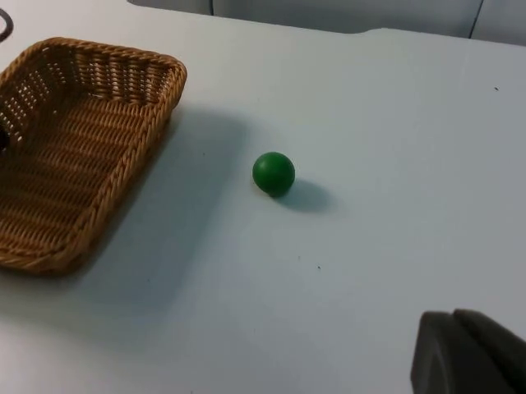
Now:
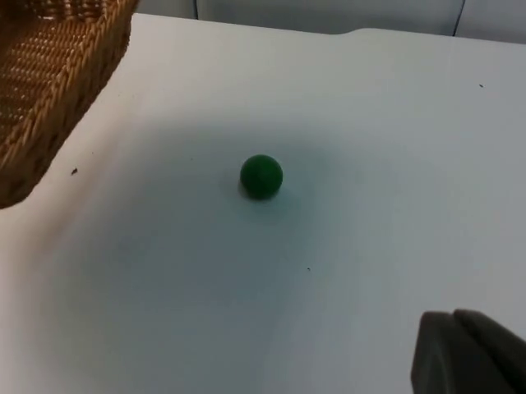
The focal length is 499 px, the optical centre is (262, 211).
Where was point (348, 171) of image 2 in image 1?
[361, 171]
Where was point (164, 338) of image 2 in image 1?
[175, 333]
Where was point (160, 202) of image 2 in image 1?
[173, 197]
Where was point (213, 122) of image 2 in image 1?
[226, 119]
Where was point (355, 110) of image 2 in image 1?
[369, 110]
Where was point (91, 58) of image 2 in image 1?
moved
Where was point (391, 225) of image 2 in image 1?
[403, 226]
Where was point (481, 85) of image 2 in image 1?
[496, 88]
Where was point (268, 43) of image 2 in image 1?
[283, 41]
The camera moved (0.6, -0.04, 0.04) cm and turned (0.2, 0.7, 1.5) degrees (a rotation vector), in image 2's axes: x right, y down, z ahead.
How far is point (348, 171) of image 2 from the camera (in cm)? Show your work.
In image 1: (361, 171)
Lens distortion: small
Without the rotation = (361, 171) rotated by (-0.2, -0.7, -1.5) degrees = (354, 170)
Shift in x = 354 − 348 = 6 px, too small to triangulate
Depth by eye ≈ 53.9 cm
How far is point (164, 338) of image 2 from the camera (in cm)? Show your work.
In image 1: (175, 333)
Lens distortion: small
Without the rotation = (175, 333) rotated by (-0.2, -0.7, -1.5) degrees = (172, 337)
Shift in x = 172 − 164 = 8 px, too small to triangulate
Depth by eye ≈ 41.3 cm
